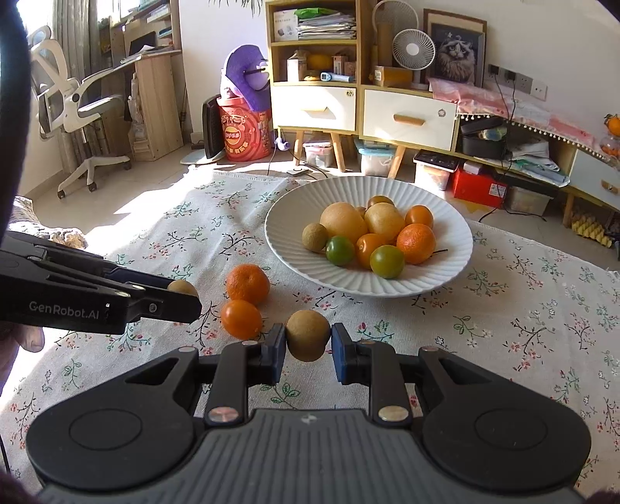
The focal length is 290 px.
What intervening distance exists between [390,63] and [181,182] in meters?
0.985

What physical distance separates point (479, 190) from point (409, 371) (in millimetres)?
1160

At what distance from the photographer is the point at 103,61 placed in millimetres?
1445

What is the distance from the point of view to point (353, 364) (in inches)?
3.95

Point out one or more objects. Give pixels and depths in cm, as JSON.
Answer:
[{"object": "white bowl", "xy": [446, 271], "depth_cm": 22.1}, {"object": "desk", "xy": [523, 322], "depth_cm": 21.2}]

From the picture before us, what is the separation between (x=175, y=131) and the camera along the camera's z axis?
1.638m

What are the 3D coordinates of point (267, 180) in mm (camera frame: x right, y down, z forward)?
(-60, -125, 422)

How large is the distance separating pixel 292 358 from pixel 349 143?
116.8 cm

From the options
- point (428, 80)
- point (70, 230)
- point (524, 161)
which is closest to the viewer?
point (70, 230)

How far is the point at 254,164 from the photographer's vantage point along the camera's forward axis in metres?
1.325

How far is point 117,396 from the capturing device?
5.3 centimetres

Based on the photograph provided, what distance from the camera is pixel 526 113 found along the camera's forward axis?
28.88 inches

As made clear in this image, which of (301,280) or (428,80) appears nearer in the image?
(301,280)

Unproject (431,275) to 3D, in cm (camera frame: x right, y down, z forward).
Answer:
(10.3, 1.0, 22.5)

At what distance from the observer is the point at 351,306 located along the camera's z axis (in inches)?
9.39

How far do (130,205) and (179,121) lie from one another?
0.876m

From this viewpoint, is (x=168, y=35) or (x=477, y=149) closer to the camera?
(x=477, y=149)

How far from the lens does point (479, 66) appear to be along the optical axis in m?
0.853
